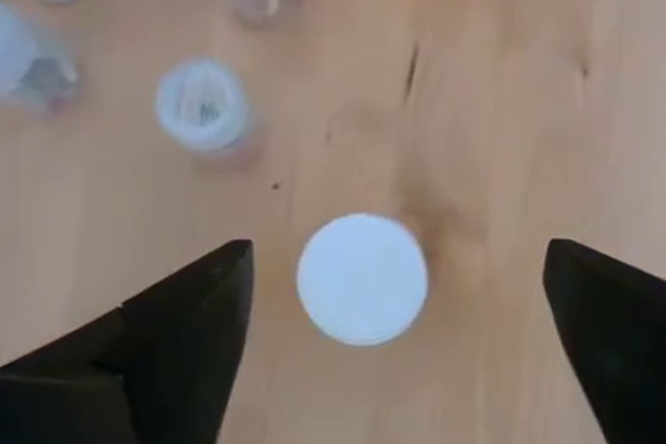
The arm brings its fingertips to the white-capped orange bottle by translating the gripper 0.003 meters to the left, 0.042 meters down and 0.067 meters forward.
